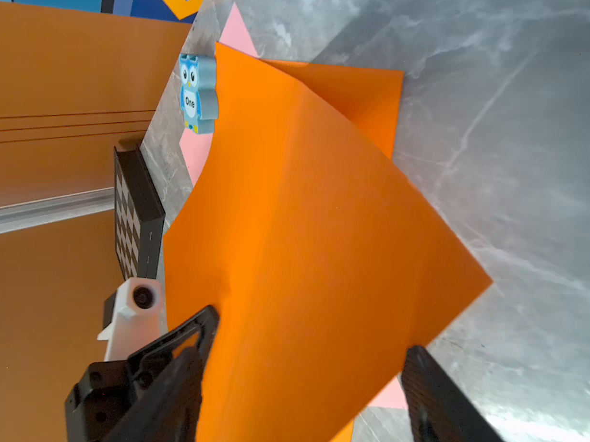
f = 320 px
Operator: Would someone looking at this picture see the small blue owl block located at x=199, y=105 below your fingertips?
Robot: no
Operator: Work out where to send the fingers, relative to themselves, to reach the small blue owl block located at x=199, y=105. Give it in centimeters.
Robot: left: 10.3; up: 0.9; forward: 24.5
